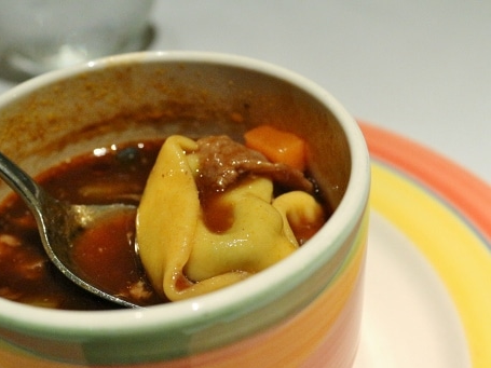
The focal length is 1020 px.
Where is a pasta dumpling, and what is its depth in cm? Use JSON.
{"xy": [205, 244], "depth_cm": 23.6}
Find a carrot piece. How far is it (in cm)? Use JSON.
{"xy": [277, 146], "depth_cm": 25.7}
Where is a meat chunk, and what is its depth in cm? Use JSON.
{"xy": [240, 164], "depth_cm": 24.9}
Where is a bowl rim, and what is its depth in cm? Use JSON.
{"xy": [155, 313], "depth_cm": 18.4}
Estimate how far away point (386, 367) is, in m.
0.24
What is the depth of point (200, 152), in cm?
25.9
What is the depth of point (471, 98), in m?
0.35
